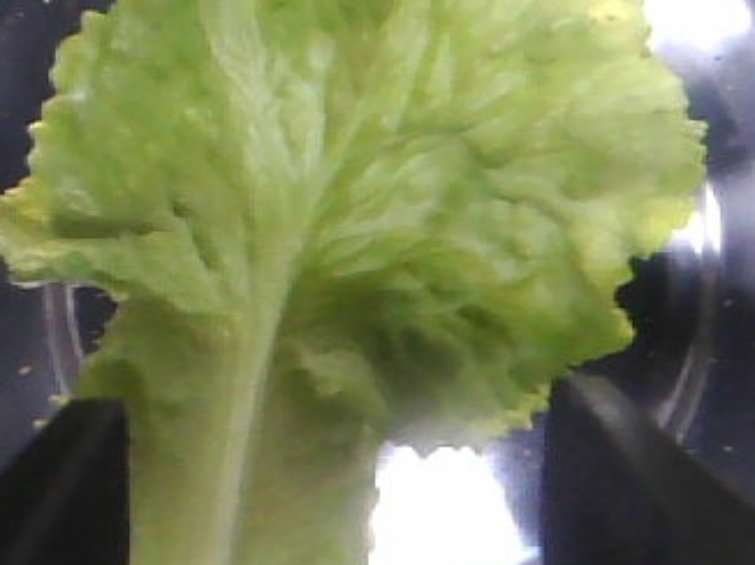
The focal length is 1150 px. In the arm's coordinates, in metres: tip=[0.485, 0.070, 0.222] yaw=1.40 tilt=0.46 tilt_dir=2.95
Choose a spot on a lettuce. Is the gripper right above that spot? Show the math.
Lettuce: at (360, 160)
Going straight down, the gripper lands at: (314, 393)
Offset right in the image ≈ 0.007 m
Offset up in the image ≈ 0.040 m
Image right, in the arm's axes = (cos(yaw), sin(yaw)) = (cos(1.40), sin(1.40)) = (0.170, 0.985)
Image up, in the arm's axes = (-sin(yaw), cos(yaw)) = (-0.985, 0.170)
Move = offset right × image right + offset up × image up = 0.007 × (0.170, 0.985) + 0.040 × (-0.985, 0.170) = (-0.038, 0.014) m
Goal = tip + move = (0.485, 0.070) + (-0.038, 0.014) = (0.447, 0.084) m
Distance to move = √((-0.038)² + 0.014²) = 0.040 m
Lined up (within 0.02 m)? 0.040 ≥ 0.02, so no
